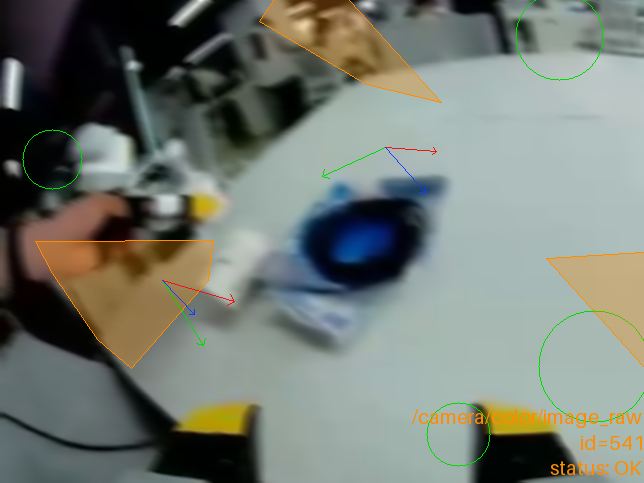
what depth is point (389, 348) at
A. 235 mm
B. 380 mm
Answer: A
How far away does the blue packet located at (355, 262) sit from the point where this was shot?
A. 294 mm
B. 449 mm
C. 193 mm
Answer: A
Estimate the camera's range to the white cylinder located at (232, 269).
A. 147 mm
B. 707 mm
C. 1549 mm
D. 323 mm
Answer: D
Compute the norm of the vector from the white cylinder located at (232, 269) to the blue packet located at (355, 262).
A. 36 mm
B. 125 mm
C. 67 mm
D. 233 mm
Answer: B
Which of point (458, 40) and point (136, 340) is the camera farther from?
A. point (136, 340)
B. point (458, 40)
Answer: B
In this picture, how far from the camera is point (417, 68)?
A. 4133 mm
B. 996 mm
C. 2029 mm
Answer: B
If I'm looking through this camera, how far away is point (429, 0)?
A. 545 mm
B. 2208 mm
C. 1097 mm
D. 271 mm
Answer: B
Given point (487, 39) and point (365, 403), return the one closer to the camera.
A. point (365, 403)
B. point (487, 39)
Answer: A
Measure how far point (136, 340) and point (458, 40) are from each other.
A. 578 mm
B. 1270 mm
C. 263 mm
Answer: B
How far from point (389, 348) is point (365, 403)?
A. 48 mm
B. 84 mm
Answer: A
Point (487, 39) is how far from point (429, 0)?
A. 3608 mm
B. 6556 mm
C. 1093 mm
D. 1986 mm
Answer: D
